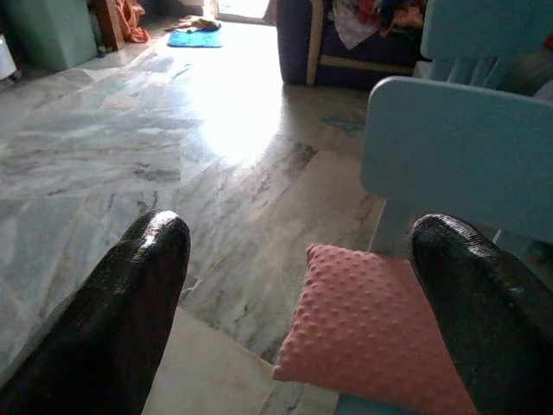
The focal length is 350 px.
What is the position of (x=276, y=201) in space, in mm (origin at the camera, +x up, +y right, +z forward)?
(23, -7, 1254)

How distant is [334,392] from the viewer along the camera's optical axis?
499 mm

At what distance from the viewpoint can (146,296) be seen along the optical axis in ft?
0.238

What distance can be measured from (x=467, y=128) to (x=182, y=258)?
0.514 metres

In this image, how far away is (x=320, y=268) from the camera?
0.603 metres

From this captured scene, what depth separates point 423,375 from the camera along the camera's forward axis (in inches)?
18.57

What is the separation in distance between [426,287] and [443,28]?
1.167 meters

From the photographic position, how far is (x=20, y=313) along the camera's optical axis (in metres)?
0.904

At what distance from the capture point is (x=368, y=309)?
0.530m

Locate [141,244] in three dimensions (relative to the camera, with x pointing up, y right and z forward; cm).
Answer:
(-0.8, -3.1, 8.0)

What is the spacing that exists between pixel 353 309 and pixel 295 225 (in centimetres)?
65.1

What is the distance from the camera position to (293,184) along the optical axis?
132.2 centimetres

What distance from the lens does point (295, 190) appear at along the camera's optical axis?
4.258ft

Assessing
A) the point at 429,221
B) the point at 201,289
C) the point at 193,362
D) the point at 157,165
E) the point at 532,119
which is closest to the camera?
the point at 429,221

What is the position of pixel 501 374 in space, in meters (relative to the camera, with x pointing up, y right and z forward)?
(-0.032, 0.043, 0.067)

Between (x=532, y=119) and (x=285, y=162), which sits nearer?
(x=532, y=119)

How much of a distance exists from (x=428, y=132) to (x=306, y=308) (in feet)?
1.065

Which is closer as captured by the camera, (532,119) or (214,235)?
(532,119)

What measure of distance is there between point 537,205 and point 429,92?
234 millimetres

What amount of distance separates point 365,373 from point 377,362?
22mm

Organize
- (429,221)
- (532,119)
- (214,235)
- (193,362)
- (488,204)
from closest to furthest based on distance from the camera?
(429,221) → (532,119) → (488,204) → (193,362) → (214,235)

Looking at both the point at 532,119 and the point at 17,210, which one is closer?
the point at 532,119

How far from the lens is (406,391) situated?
0.470m
